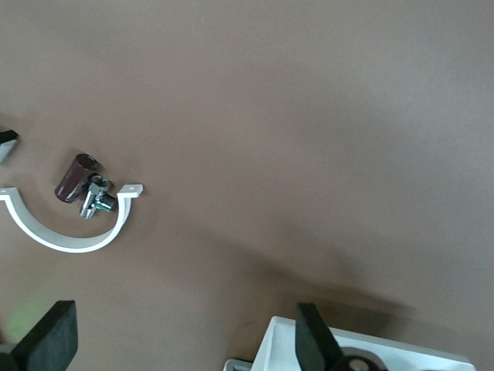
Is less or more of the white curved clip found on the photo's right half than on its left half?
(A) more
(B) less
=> B
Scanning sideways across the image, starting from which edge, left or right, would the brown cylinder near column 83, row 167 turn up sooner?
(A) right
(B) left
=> B
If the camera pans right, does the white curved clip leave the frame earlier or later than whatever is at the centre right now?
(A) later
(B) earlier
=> B
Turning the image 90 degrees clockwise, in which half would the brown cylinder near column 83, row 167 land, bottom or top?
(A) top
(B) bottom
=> A
